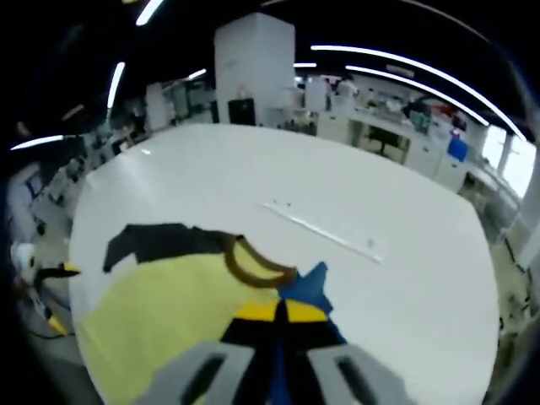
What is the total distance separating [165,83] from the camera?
10.415 feet

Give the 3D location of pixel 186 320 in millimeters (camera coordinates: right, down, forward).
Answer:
(-134, 154, 205)

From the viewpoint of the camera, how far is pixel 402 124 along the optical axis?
210.8 cm

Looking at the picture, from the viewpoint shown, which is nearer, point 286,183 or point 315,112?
point 286,183

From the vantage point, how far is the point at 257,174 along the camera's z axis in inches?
21.00

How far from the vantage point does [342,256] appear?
30.2 cm

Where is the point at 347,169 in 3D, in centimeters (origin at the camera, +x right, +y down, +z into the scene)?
(24.8, -16.6, 57.3)

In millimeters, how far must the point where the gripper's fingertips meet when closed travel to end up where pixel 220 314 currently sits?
155

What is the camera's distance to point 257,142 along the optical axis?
0.785 metres

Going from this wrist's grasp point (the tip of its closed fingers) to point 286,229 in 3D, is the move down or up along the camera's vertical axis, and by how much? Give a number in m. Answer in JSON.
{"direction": "up", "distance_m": 0.028}

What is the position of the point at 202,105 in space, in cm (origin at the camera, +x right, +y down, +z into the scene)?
(-209.5, -317.4, 399.1)

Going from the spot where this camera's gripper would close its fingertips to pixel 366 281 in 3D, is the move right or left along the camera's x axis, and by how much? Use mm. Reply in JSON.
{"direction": "right", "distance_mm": 142}

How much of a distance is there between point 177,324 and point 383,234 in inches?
16.72

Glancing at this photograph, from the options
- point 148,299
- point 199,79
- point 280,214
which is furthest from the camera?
point 199,79

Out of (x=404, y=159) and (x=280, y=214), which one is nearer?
(x=280, y=214)

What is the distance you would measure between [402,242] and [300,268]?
24.1 cm

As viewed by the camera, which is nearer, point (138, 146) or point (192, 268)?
point (192, 268)

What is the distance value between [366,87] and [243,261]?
5.787 m

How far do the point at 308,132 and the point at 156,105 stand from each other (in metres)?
4.374

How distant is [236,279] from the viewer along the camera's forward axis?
26.4cm

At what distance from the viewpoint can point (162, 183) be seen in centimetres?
51.8

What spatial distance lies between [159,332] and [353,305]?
0.305 m

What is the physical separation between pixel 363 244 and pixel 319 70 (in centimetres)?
580.3

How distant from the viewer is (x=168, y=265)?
27.6 centimetres

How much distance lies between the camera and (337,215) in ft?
1.271

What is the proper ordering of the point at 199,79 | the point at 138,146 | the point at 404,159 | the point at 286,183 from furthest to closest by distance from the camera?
the point at 199,79, the point at 404,159, the point at 138,146, the point at 286,183

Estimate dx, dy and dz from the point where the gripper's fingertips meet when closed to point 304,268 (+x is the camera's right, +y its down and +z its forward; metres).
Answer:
(0.035, 0.032, 0.158)
